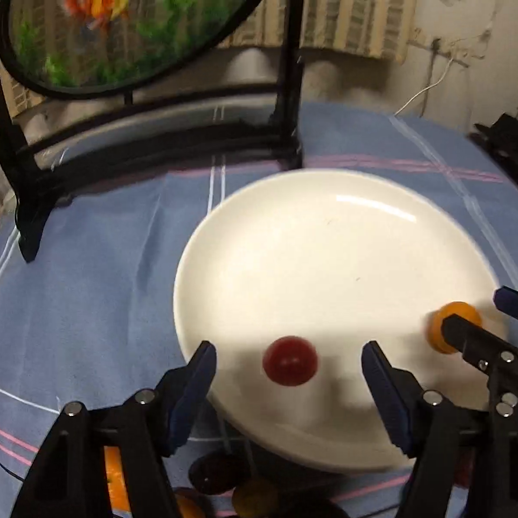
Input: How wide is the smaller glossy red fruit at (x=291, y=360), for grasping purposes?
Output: The span of the smaller glossy red fruit at (x=291, y=360) from edge to edge is 0.031 m.
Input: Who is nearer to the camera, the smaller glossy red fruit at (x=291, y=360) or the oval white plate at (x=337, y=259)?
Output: Measured from the camera, the closer of the smaller glossy red fruit at (x=291, y=360) and the oval white plate at (x=337, y=259) is the smaller glossy red fruit.
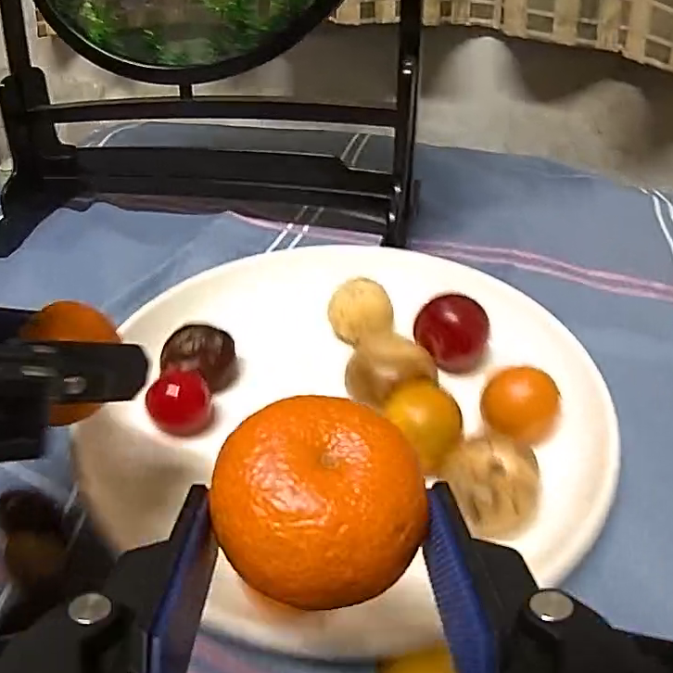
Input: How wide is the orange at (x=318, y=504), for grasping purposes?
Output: The span of the orange at (x=318, y=504) from edge to edge is 0.041 m.
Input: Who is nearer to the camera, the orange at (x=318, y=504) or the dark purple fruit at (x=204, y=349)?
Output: Measured from the camera, the closer of the orange at (x=318, y=504) and the dark purple fruit at (x=204, y=349) is the orange.
